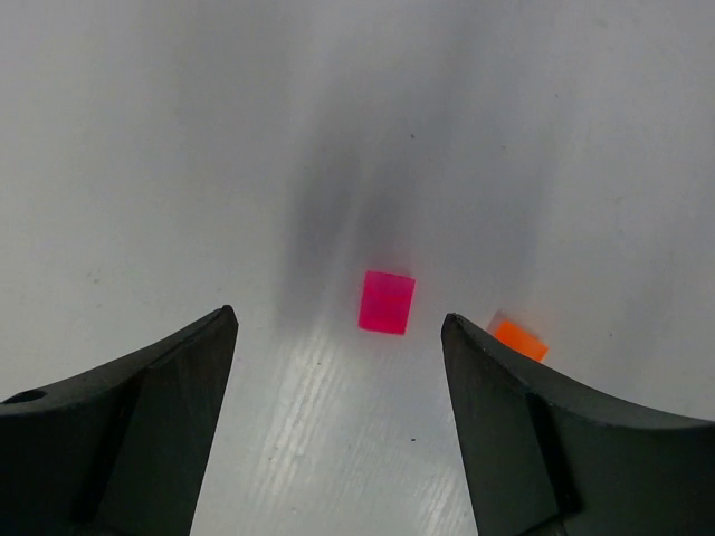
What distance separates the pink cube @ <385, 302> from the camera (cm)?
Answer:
I'd say 23.1 centimetres.
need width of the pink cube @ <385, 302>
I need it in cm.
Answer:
2.6 centimetres or so.
